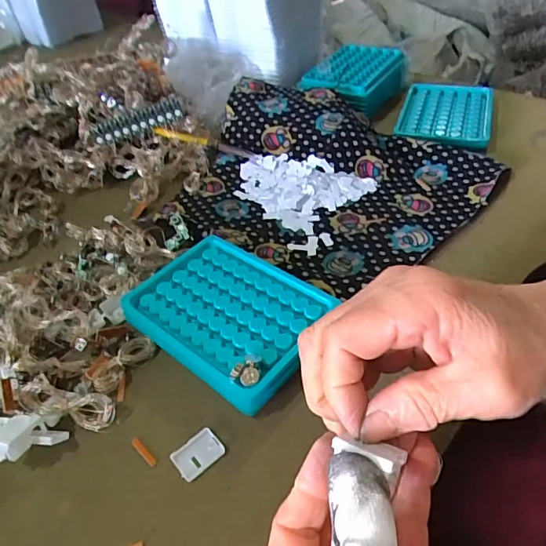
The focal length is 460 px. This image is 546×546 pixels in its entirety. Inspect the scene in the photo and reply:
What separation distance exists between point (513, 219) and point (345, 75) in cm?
27.1

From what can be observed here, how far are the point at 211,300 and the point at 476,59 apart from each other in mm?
1629

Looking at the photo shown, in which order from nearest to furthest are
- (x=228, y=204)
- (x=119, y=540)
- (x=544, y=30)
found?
(x=119, y=540) < (x=228, y=204) < (x=544, y=30)

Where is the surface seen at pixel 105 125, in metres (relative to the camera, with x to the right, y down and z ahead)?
(-0.170, -0.150, 0.470)

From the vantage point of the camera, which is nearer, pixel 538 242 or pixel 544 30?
pixel 538 242

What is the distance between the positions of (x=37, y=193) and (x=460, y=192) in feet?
1.393

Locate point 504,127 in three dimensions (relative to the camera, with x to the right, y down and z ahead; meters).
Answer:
(0.260, -0.164, 0.520)

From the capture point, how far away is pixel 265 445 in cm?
27.3

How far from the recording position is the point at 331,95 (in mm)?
503

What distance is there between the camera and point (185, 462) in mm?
266

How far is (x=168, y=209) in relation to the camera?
17.30 inches

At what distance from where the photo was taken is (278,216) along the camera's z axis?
16.58 inches

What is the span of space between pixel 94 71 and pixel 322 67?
268 millimetres

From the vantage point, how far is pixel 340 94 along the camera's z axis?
51.7 cm

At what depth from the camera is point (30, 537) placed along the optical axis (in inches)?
9.66

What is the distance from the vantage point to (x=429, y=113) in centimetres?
53.4

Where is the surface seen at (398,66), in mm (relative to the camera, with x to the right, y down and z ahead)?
(157, -259, 579)

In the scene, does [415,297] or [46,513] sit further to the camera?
[46,513]

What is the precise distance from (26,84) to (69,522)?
44.7 cm

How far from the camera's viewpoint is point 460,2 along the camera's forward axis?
67.10 inches

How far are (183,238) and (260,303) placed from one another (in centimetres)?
10.7

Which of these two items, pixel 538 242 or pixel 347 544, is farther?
pixel 538 242

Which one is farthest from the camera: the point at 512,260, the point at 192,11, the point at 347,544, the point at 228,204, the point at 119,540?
the point at 192,11
